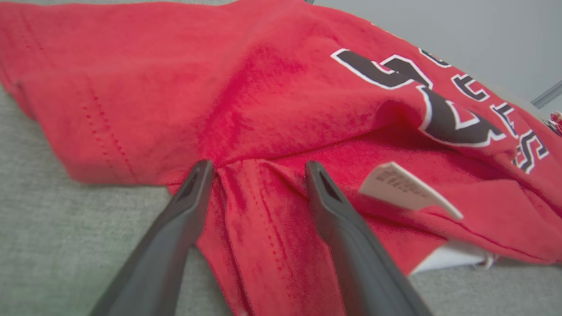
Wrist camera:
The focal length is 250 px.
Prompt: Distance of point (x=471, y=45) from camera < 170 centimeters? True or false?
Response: true

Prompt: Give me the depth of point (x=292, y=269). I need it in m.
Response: 0.090 meters

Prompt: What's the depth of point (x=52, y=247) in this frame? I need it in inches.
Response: 2.8 inches

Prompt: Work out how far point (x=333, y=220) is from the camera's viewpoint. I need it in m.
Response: 0.078 meters

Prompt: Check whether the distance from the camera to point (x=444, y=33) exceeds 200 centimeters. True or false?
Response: false

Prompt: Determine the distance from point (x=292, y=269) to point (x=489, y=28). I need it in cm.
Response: 93.2 centimeters

